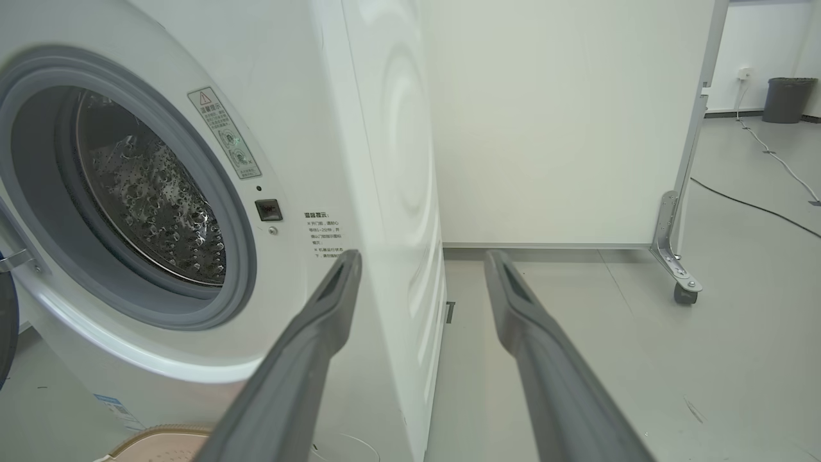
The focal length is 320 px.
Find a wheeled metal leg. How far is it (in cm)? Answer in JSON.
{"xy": [688, 287], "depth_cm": 72.2}
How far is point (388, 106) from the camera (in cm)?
35.0
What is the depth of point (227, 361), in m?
0.433
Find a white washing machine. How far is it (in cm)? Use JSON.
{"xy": [218, 151], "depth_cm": 27.9}
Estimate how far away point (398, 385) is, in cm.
37.7
